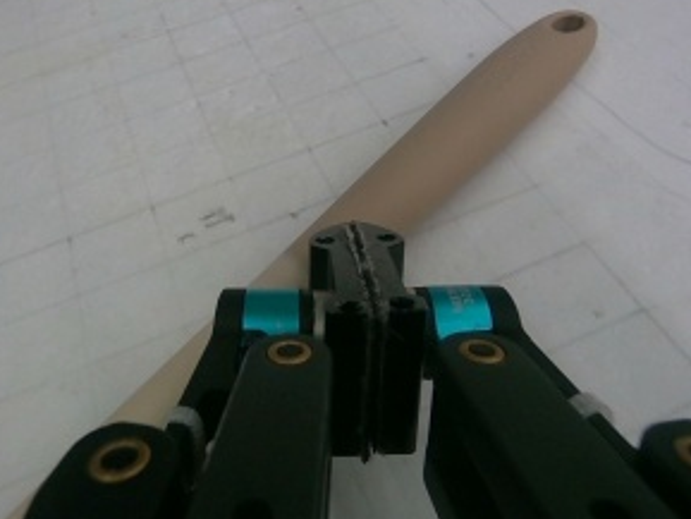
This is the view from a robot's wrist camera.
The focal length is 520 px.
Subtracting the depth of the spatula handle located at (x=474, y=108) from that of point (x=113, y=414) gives -4.7 cm.
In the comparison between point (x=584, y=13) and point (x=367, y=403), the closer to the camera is point (x=367, y=403).
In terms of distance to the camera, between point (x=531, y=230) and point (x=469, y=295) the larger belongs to point (x=531, y=230).
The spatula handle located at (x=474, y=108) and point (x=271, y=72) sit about 6.7 cm from each other.
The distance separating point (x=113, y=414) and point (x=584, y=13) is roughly 17.3 cm.
